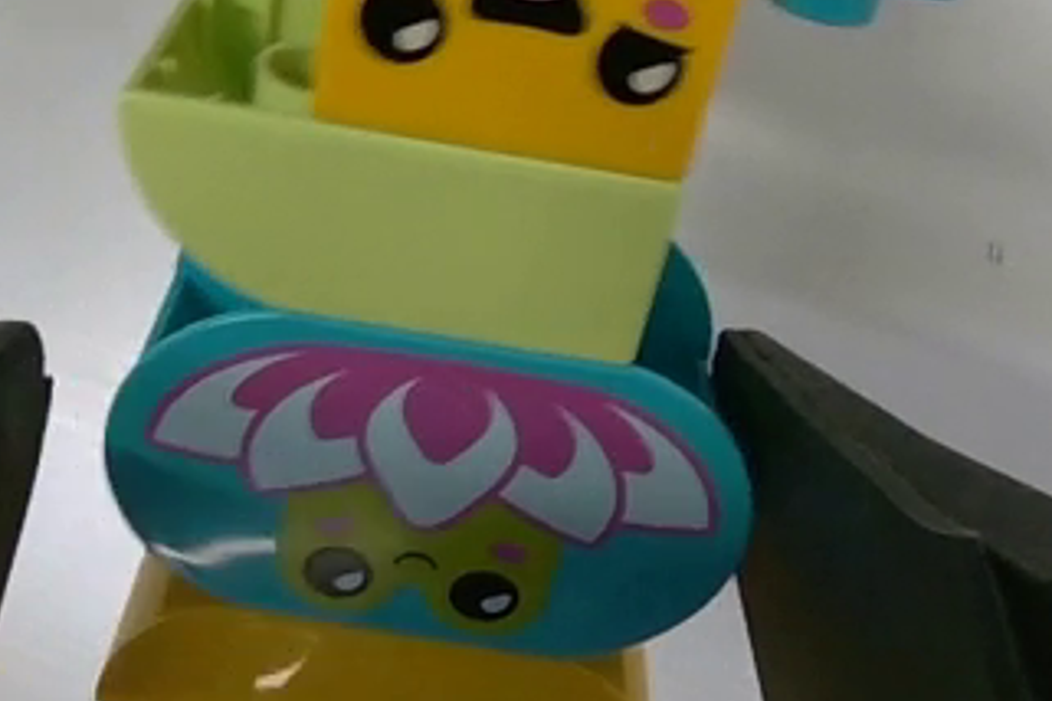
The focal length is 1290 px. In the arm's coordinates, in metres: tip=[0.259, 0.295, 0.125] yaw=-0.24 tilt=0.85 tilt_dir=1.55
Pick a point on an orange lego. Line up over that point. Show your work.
Orange lego: at (499, 37)
Where the gripper would land: (371, 358)
Error right in the image ≈ 0.025 m
Error up in the image ≈ 0.033 m
Image right, in the arm's axes = (cos(yaw), sin(yaw)) = (cos(-0.24), sin(-0.24)) = (0.971, -0.238)
Image up, in the arm's axes = (-sin(yaw), cos(yaw)) = (0.238, 0.971)
Move = error right * image right + error up * image up = 0.025 * (0.971, -0.238) + 0.033 * (0.238, 0.971) = (0.032, 0.026) m
New position = tip + move = (0.259, 0.295) + (0.032, 0.026) = (0.291, 0.321) m
Distance to move = sqrt(0.032^2 + 0.026^2) = 0.041 m
Lined up to begin with (within 0.02 m)? 0.041 >= 0.02, so no
